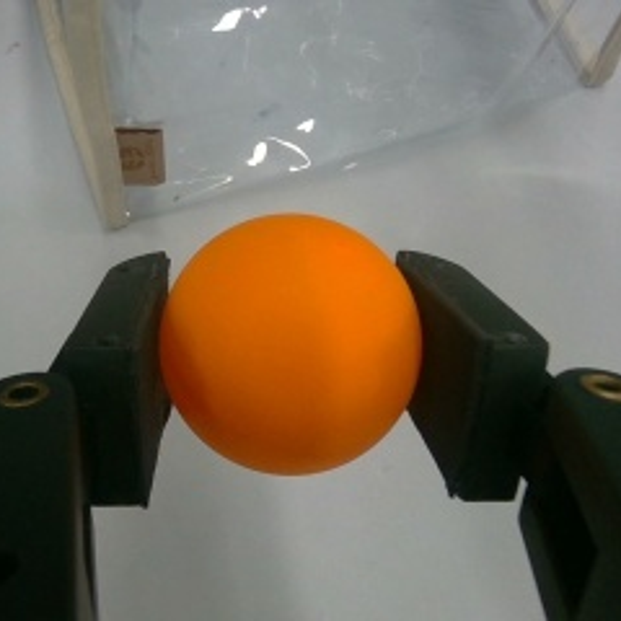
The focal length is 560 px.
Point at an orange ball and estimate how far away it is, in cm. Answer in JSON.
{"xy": [291, 337], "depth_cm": 8.3}
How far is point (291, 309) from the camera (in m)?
0.083
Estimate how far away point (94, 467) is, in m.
0.079
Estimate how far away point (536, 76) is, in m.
0.272
